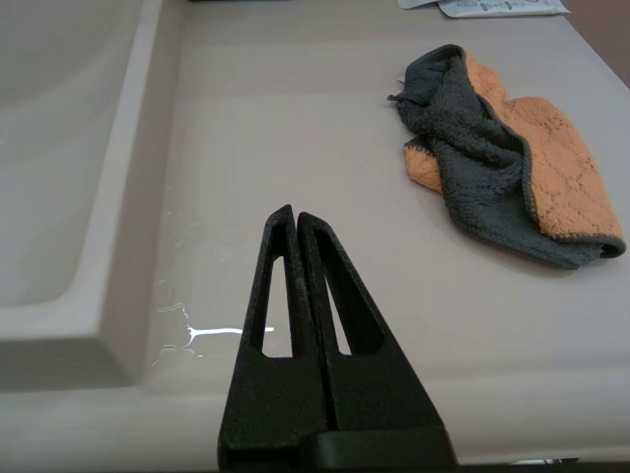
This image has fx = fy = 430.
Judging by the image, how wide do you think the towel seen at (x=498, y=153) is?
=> 17.3 cm.
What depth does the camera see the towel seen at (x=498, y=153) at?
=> 27.0 cm.
